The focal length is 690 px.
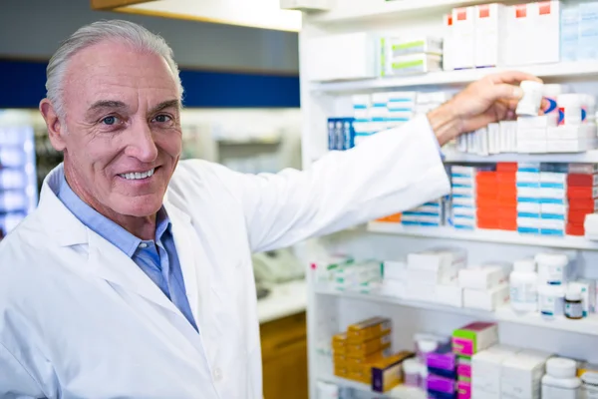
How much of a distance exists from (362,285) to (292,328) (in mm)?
2203

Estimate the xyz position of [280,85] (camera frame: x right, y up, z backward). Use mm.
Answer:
(-144, 891, -5379)

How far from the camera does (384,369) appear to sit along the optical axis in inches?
105

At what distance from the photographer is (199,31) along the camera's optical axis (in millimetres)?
5008

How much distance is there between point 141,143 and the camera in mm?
1794

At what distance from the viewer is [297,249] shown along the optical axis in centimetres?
558

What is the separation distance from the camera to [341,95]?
118 inches

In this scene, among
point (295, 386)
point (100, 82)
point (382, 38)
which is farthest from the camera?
point (295, 386)

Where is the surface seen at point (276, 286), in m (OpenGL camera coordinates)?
(-0.17, -0.67, -5.32)

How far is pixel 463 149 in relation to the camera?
2.44 metres

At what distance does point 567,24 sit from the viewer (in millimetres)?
2172

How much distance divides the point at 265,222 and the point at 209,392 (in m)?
0.70

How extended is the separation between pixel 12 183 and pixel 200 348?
2.78 m

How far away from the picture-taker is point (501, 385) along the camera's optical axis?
2.37 meters

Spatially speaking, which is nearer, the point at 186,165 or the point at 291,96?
the point at 186,165

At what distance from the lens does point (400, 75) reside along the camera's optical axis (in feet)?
8.41

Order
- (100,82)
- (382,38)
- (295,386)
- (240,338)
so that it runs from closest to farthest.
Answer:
(100,82)
(240,338)
(382,38)
(295,386)

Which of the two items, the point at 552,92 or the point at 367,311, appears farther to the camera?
the point at 367,311

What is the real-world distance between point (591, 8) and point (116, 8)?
5.69 feet

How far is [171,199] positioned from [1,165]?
2.34 meters

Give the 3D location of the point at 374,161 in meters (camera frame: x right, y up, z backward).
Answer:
(0.26, 0.13, -2.39)

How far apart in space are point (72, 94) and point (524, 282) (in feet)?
5.09

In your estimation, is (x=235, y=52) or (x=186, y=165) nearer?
(x=186, y=165)
